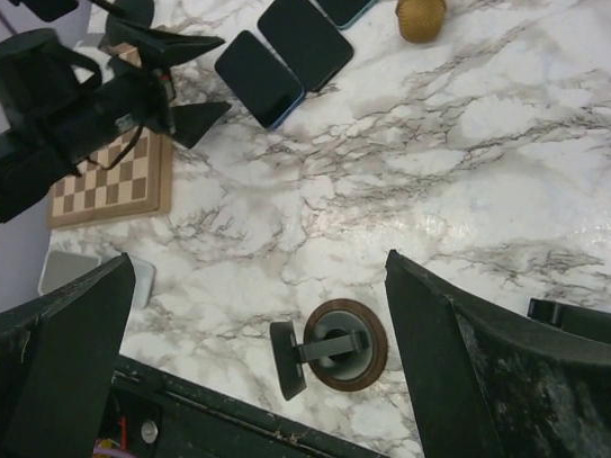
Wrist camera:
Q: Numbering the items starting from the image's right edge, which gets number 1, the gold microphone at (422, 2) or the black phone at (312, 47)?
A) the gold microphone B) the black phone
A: A
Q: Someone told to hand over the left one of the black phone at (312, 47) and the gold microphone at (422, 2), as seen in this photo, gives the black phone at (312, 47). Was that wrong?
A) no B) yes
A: A
